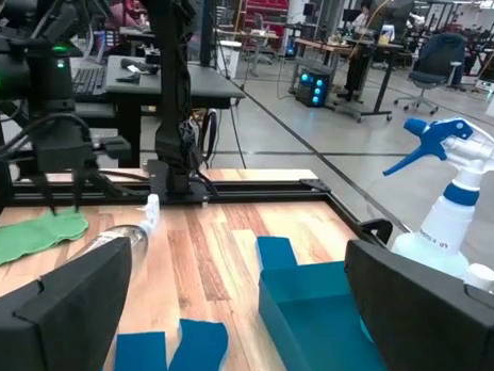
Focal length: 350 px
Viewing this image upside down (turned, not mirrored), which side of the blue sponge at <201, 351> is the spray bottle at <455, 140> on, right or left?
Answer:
left
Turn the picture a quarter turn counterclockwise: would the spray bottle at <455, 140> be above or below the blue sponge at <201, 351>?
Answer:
above
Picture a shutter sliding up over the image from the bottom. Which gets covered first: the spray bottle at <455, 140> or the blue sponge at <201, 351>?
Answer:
the blue sponge
